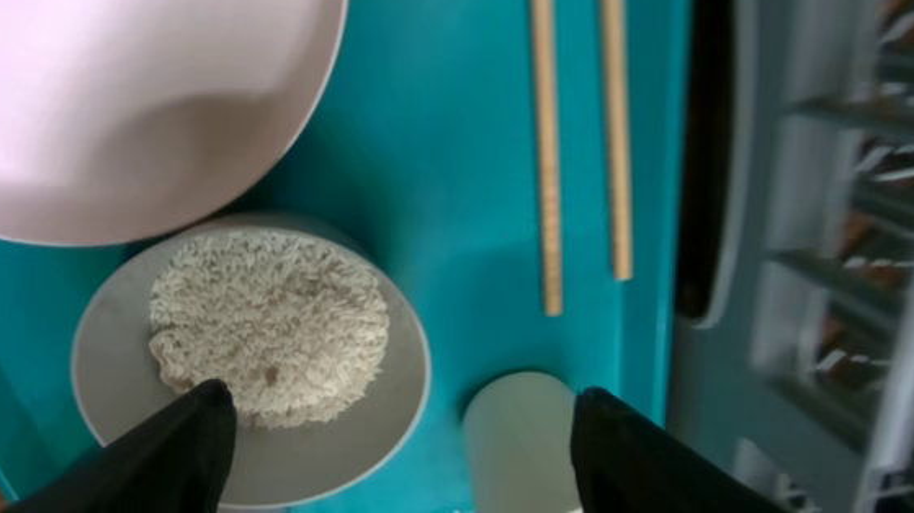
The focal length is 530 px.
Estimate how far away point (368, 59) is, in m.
0.193
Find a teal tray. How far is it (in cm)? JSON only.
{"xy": [406, 167], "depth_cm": 21.1}
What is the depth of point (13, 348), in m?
0.220
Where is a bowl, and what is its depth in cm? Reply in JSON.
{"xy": [300, 463], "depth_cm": 21.6}
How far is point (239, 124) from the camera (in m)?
0.186
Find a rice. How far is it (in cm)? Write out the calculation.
Position in the image: (267, 306)
Opposite edges: (150, 318), (387, 339)
Apparent span = √((387 - 150)² + (339 - 318)²) = 238 px
Physical span ≈ 9.7 cm
Depth = focal length × physical span / apparent span = 530 × 9.7 / 238 = 21.6 cm
